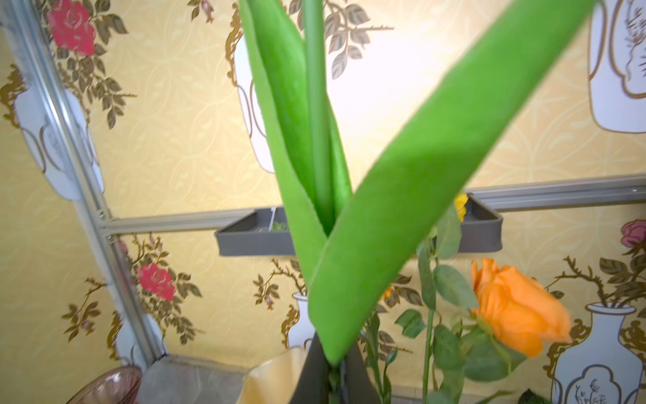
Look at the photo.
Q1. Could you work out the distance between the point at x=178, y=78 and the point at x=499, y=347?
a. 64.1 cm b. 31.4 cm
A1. a

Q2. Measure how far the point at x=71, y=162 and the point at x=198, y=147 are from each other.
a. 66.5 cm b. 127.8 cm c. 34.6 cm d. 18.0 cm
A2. c

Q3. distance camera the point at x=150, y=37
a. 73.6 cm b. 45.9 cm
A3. b

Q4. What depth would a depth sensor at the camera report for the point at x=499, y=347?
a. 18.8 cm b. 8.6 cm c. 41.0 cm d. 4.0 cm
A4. a

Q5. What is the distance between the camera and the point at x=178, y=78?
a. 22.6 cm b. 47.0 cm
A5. b

